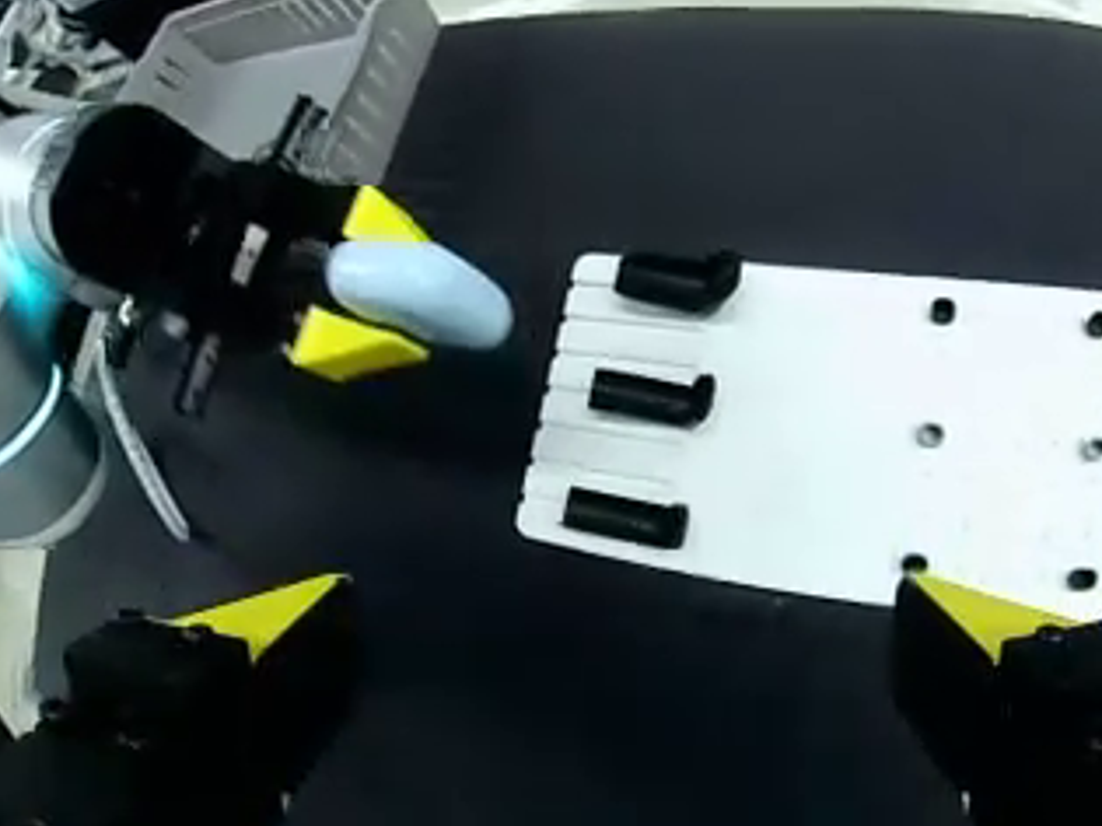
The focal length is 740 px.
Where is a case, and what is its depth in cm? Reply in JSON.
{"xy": [432, 295], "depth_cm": 20.1}
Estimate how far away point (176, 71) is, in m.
0.59
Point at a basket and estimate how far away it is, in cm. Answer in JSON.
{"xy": [288, 57], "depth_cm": 59.1}
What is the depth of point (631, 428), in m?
0.37
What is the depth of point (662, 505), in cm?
33.7
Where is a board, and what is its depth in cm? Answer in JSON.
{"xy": [872, 439], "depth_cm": 33.1}
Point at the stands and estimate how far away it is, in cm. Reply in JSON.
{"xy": [648, 397], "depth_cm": 34.9}
